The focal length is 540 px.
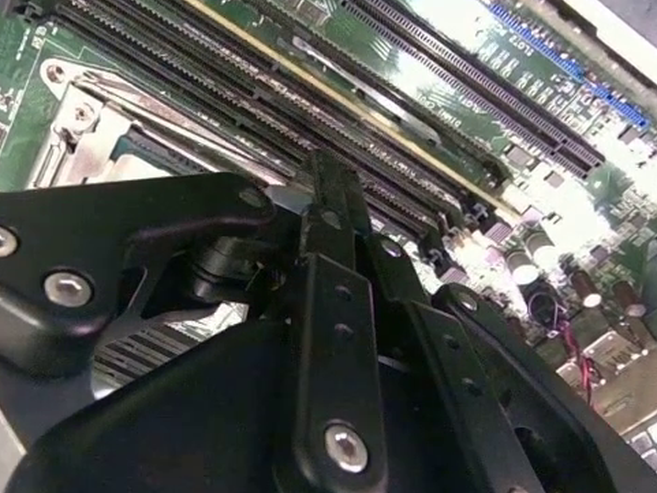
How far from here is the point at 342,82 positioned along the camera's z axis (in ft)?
0.478

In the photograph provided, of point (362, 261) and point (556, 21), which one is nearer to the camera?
point (556, 21)

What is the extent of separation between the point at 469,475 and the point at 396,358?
1.18 inches

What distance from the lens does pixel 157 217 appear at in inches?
3.57

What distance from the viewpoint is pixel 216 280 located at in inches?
4.25

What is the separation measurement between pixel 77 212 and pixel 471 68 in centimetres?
10.9

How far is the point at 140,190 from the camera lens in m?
0.094

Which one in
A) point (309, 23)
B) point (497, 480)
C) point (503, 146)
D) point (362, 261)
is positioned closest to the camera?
point (497, 480)

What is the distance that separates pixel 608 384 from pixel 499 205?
8.9cm

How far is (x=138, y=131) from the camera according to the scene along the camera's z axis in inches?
6.38

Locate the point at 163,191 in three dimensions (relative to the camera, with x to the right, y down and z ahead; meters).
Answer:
(-0.030, -0.010, 0.097)

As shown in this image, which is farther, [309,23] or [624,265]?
[624,265]

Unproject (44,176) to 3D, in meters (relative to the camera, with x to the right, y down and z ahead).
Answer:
(-0.093, -0.023, 0.168)

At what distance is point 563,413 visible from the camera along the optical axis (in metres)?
0.099

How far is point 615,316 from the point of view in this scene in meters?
0.197

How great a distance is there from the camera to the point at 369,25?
138mm

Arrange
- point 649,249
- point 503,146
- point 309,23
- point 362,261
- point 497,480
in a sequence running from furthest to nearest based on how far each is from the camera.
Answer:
point 649,249
point 503,146
point 309,23
point 362,261
point 497,480

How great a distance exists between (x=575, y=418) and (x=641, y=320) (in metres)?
0.120

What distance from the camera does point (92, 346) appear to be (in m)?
0.070

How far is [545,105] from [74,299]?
0.472 ft

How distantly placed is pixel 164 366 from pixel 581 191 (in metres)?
0.152

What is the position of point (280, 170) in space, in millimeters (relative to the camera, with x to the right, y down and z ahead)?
(-16, -25, 173)
